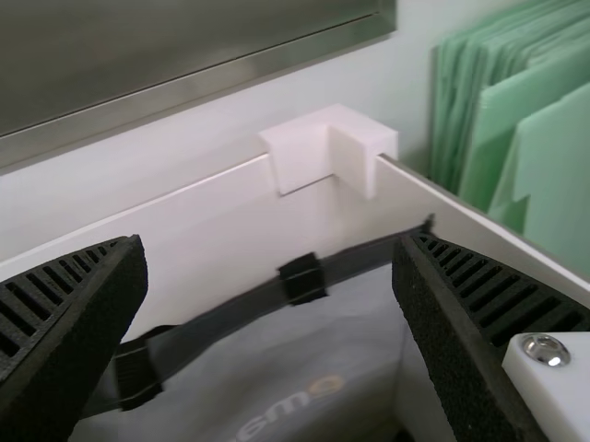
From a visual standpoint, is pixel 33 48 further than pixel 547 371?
Yes

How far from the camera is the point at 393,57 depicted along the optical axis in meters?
0.564

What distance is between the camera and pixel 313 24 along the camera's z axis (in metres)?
0.452

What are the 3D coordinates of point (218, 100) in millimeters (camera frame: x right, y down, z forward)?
(-98, -153, 463)

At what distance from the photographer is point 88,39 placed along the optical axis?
0.356 metres

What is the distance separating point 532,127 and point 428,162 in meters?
0.378

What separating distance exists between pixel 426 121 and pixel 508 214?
11.83 inches

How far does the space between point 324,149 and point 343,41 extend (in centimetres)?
19.7

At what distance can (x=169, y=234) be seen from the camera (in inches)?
14.12

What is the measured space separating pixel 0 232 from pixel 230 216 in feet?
0.933

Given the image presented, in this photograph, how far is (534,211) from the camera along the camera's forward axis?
45.1 centimetres

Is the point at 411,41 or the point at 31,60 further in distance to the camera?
the point at 411,41

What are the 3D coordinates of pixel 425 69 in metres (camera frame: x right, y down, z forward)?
(0.219, -0.255, 0.608)

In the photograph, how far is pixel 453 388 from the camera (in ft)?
0.243

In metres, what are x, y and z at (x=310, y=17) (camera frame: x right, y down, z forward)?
(0.018, -0.251, 0.445)

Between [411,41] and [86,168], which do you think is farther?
[411,41]

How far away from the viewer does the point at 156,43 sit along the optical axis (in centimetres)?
38.5

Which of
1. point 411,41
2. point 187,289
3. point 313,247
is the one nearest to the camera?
point 187,289

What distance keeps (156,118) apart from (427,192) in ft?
1.075

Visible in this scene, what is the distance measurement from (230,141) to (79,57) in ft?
0.641

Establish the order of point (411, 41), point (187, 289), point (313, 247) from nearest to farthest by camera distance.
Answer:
point (187, 289) → point (313, 247) → point (411, 41)

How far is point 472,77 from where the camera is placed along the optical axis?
1.844ft

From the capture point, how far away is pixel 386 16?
49.1cm
